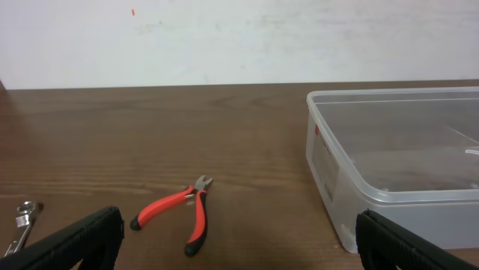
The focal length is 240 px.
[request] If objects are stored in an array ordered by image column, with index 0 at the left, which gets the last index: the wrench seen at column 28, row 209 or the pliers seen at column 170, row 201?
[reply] the pliers
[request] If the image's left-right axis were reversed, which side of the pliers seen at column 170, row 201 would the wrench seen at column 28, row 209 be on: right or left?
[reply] right
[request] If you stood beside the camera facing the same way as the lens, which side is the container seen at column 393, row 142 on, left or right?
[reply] right
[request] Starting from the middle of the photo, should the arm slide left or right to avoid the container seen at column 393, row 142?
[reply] left
